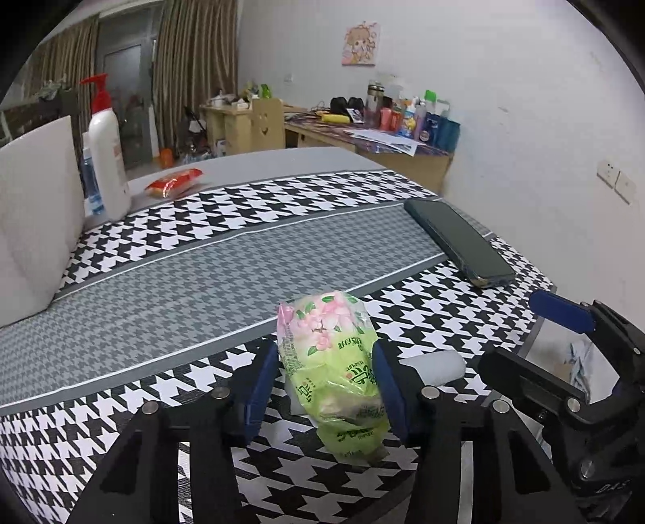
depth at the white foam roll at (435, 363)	5in
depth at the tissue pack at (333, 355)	4in
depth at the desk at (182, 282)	7in
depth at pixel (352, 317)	5in
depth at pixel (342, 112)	40in
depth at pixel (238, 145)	57in
